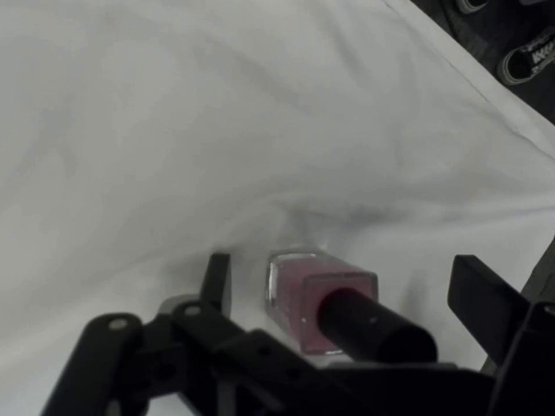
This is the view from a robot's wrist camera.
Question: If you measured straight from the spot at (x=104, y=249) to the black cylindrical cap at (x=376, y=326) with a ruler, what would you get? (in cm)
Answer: My estimate is 11 cm.

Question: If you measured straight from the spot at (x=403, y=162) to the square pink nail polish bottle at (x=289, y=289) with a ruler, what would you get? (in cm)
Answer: My estimate is 8 cm.

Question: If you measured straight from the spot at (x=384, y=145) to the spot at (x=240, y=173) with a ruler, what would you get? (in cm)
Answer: My estimate is 6 cm.

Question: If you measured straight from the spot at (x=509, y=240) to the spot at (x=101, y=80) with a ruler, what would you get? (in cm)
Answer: My estimate is 19 cm.

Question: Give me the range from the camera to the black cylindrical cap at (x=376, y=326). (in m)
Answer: Its depth is about 0.11 m.

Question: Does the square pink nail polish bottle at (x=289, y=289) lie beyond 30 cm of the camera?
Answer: No

